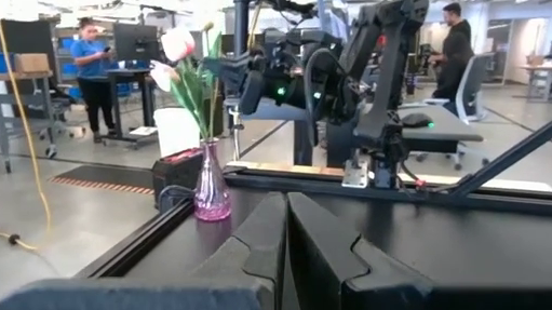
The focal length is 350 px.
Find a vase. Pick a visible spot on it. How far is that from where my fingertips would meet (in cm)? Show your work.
Where the fingertips would meet: at (287, 206), depth ≈ 11.0 cm
Vase: at (212, 192), depth ≈ 62.7 cm
Forward = object depth − fingertip depth = 62.7 − 11.0 = 51.7 cm
Right of the fingertips ≈ -8.7 cm
Down from the fingertips ≈ 6.5 cm
Total distance = √(forward² + right² + down²) = √(51.7² + (-8.7)² + 6.5²) = 52.8 cm
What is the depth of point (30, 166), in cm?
368.6
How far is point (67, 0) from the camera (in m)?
5.042
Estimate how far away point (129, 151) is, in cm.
421.9
